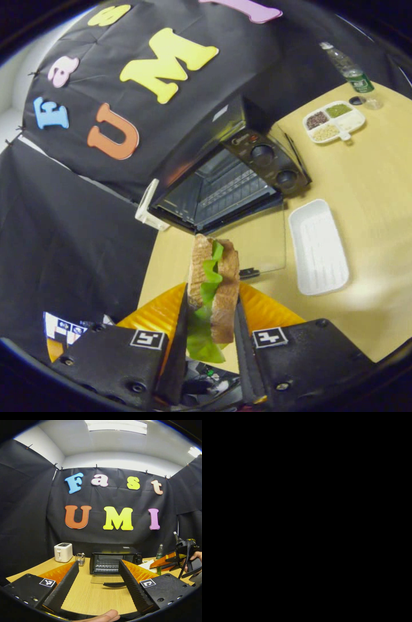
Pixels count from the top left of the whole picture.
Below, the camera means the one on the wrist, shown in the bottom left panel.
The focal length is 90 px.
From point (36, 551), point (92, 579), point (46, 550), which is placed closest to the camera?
point (92, 579)

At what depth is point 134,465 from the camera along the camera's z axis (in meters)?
1.235

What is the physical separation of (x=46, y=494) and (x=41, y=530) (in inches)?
19.23

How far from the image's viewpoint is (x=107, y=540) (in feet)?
2.993

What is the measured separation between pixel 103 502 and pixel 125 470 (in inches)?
26.75

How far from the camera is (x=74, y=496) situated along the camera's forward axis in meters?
1.004

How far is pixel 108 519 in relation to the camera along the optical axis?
0.954m

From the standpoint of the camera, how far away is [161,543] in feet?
2.870

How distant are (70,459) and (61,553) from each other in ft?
5.805

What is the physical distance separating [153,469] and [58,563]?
2.002 meters

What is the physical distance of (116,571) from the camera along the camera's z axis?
47.8 centimetres

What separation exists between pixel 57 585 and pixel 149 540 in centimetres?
103.4

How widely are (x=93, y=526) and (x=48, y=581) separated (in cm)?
88.1

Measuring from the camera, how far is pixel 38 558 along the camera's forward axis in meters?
0.717

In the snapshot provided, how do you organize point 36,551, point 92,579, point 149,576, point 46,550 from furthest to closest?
point 46,550
point 36,551
point 92,579
point 149,576

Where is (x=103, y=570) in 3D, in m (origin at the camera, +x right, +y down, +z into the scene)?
(0.014, 0.354, 0.486)

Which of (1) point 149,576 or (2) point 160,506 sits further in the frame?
(2) point 160,506

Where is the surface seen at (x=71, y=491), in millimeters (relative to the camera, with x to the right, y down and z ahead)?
(-360, -423, 1018)

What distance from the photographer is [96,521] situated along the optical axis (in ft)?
3.117

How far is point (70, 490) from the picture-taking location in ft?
3.345

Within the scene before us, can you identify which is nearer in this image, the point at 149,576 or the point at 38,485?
the point at 149,576

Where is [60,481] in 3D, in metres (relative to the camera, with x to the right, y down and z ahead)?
(-0.551, -0.620, 1.025)
